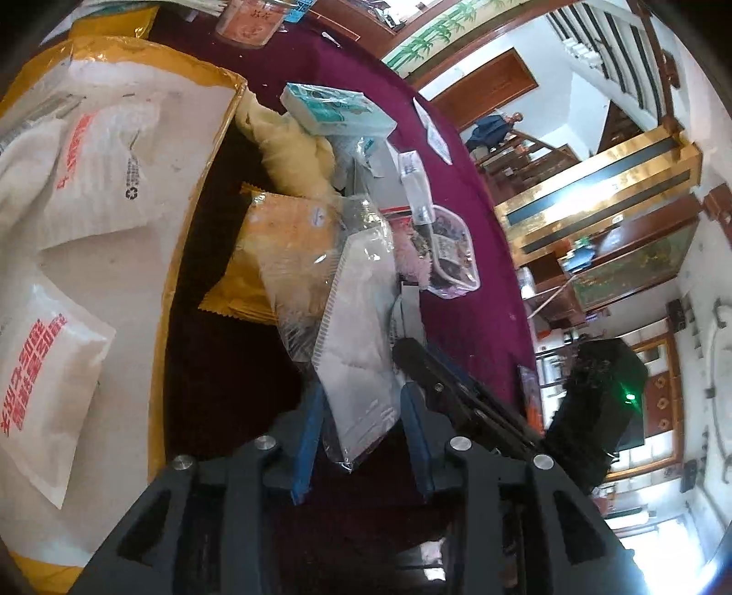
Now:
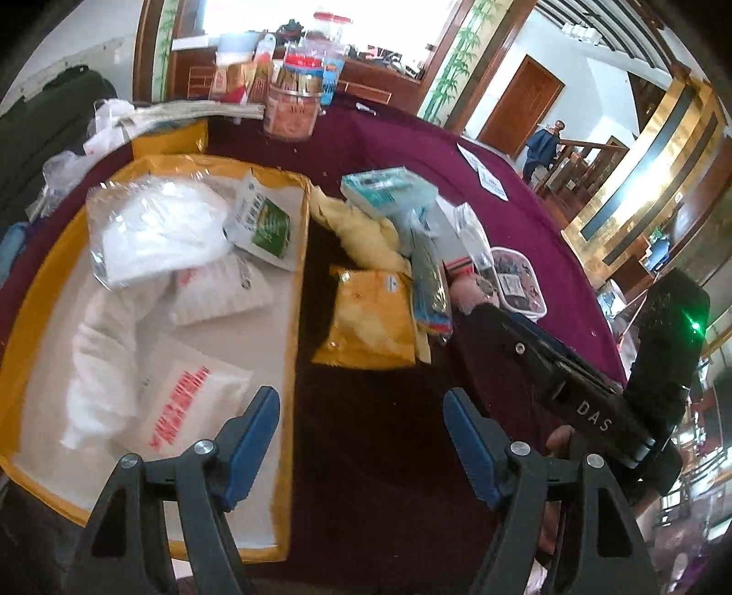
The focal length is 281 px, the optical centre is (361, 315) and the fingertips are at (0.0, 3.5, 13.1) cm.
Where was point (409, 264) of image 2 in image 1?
[340, 199]
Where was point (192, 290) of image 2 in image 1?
[64, 196]
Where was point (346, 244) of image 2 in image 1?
[269, 161]
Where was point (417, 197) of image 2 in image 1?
[371, 125]
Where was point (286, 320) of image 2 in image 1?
[172, 247]
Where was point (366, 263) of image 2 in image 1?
[288, 188]
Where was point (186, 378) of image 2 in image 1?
[38, 331]
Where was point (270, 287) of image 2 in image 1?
[161, 199]
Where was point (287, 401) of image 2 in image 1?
[158, 369]
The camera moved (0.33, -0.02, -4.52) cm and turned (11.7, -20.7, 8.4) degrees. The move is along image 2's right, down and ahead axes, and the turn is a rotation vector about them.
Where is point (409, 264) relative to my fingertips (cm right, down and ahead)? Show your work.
Match in image 1: (340, 199)
Lens distortion: too large to triangulate
Estimated depth ≈ 22.8 cm
Right of the camera = (x − centre x) × depth / focal length = (409 − 361) × 22.8 / 281 = 3.9 cm
Down from the camera = (y − centre y) × depth / focal length = (264 − 315) × 22.8 / 281 = -4.1 cm
From the fingertips = (right, down, depth) − fingertips = (3.9, -4.1, 22.8) − (0.0, 3.5, 13.1) = (3.9, -7.6, 9.7) cm
If I closed now, would that point be between the fingertips? no
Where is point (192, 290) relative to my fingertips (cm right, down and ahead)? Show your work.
Match in image 1: (64, 196)
Lens distortion: too large to triangulate
Estimated depth ≈ 15.8 cm
Right of the camera ≈ -10.9 cm
Down from the camera ≈ -1.6 cm
From the fingertips = (right, down, depth) − fingertips = (-10.9, -1.6, 15.8) − (0.0, 3.5, 13.1) = (-10.9, -5.1, 2.7) cm
If I closed now, would that point be between the fingertips? no
